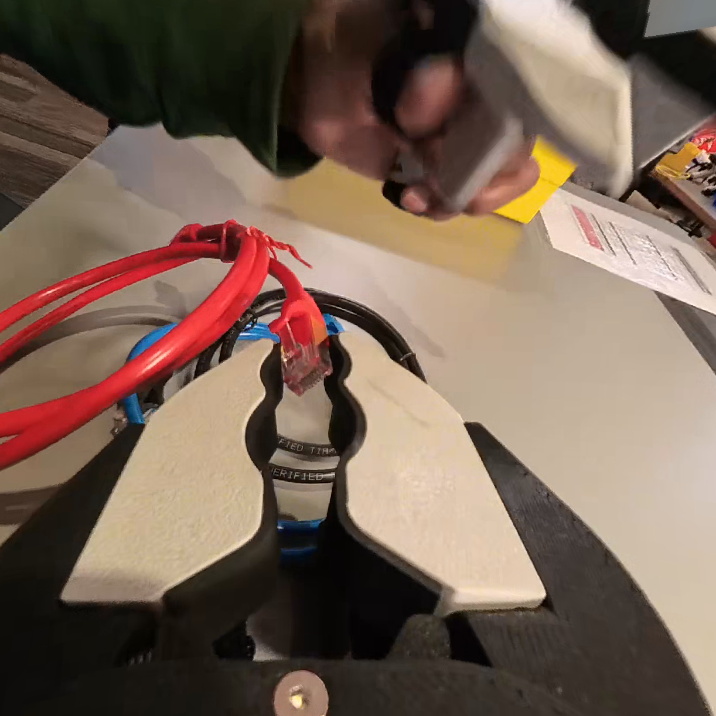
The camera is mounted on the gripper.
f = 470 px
the spot at pixel <208, 253> distance to camera (inches):
7.7
proximity winner the spot at pixel <214, 27> vs the spot at pixel <701, 230>:
spot at pixel <214, 27>
camera depth of the spot at pixel <81, 113> (inches):
79.4
camera range to the spot at pixel <426, 204> (inches):
8.6
the spot at pixel <452, 19> depth (inches):
5.5
the spot at pixel <610, 361> depth from viewpoint (inches):
16.2
